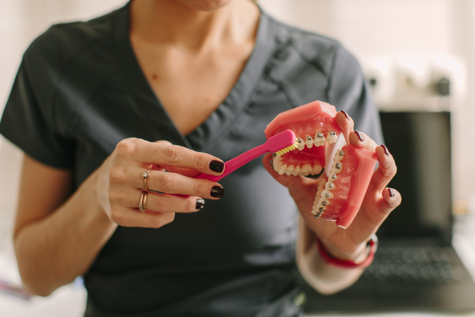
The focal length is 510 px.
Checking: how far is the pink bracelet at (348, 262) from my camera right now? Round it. around 55 cm
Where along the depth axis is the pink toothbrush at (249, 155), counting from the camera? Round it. around 43 cm
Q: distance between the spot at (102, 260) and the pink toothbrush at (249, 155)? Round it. around 26 cm
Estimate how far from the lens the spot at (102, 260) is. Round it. around 58 cm
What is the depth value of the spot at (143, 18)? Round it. around 60 cm
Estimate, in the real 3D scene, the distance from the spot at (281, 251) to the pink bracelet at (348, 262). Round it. around 9 cm
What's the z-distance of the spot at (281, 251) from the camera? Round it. around 60 cm
